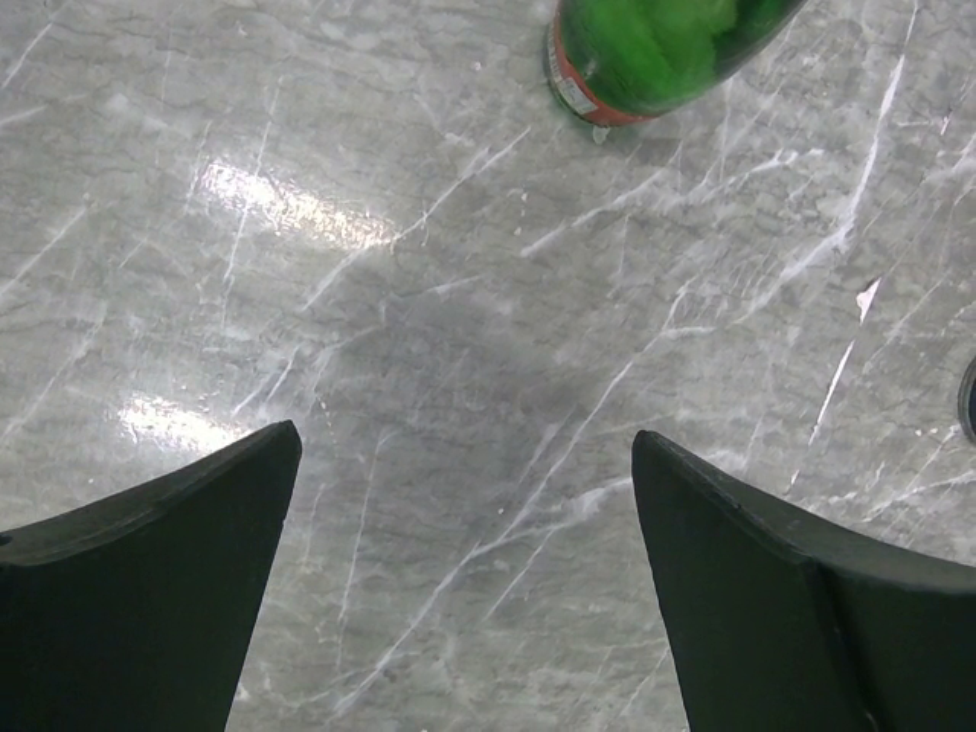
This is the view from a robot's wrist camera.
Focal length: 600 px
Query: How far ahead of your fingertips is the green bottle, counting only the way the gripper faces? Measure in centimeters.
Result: 13.5
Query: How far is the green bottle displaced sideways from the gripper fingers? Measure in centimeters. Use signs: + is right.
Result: 5.4
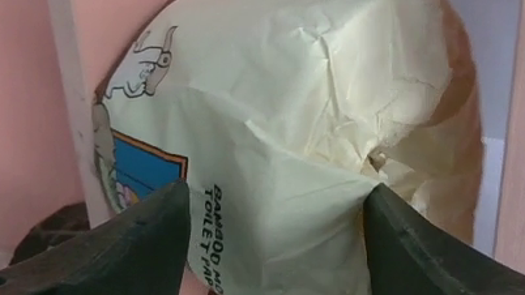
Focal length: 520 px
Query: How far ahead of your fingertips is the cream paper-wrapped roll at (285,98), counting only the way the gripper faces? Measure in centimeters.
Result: 0.7
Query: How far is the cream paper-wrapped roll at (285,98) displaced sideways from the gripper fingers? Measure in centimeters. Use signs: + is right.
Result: 0.3
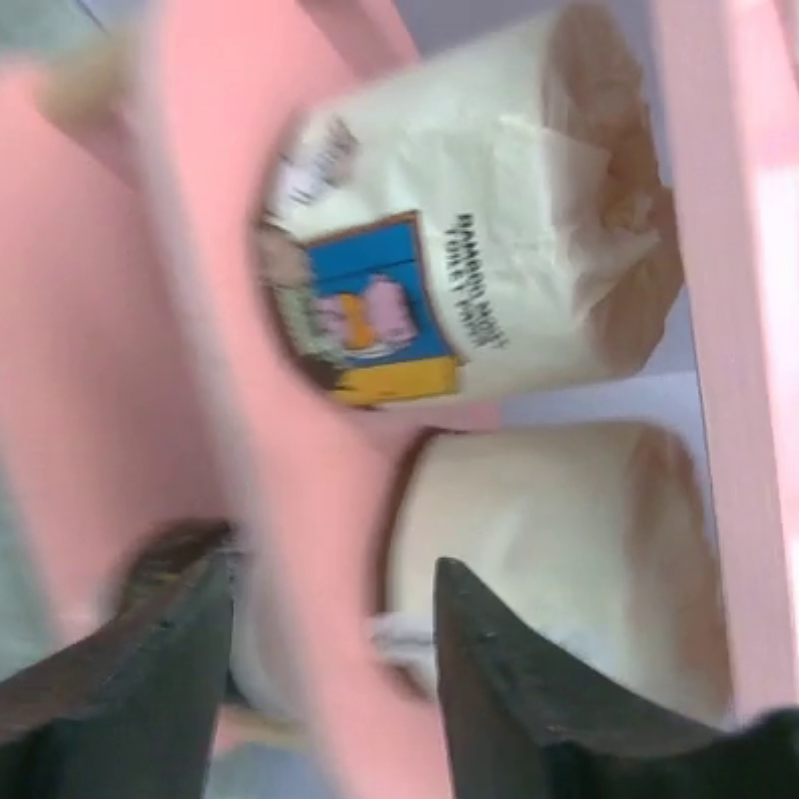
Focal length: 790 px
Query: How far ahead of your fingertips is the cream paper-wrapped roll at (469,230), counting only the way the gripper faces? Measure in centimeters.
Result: 12.0
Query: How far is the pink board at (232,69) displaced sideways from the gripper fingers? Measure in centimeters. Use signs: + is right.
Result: -4.1
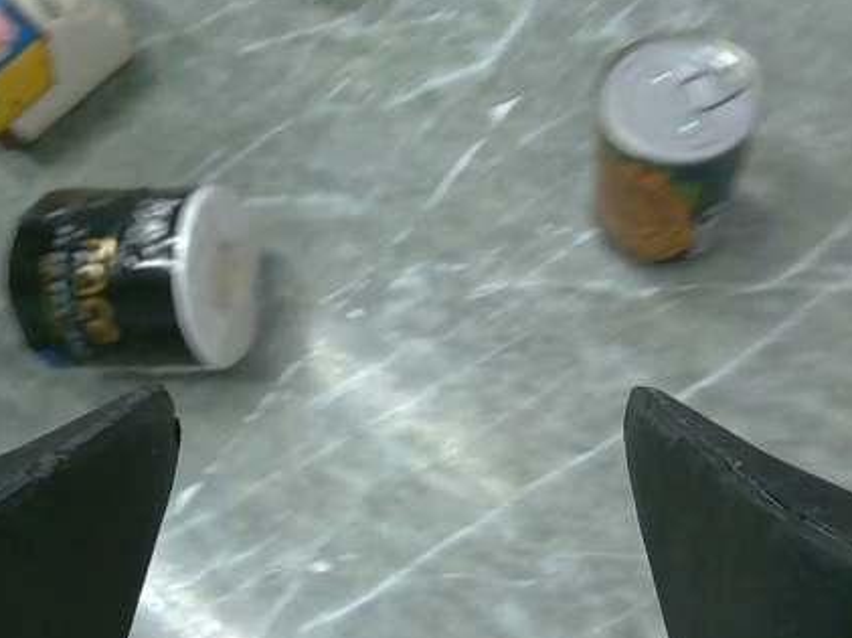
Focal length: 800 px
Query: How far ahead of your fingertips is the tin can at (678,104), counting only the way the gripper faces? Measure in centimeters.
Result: 22.4
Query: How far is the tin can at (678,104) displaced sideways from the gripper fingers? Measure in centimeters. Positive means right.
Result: 11.9
